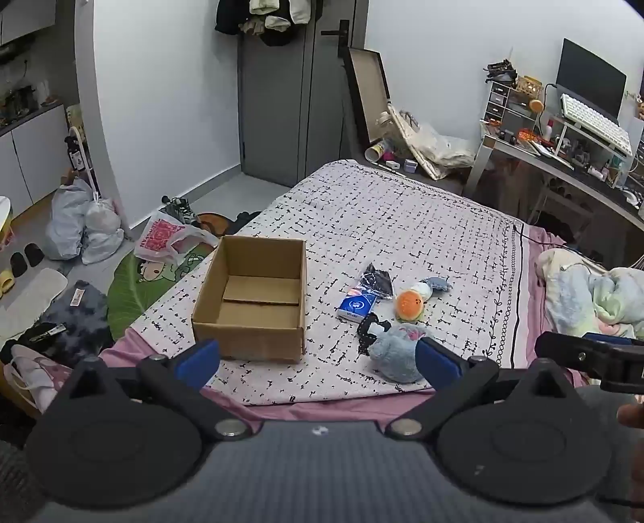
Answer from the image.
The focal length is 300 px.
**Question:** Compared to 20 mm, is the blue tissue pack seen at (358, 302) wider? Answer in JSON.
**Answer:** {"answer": true}

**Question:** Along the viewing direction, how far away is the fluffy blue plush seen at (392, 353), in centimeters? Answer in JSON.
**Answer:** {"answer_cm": 38.9}

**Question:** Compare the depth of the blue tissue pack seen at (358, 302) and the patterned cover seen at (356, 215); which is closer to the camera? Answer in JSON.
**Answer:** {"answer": "blue tissue pack"}

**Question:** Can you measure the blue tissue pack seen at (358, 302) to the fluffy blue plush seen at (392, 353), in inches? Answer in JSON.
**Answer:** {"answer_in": 5.4}

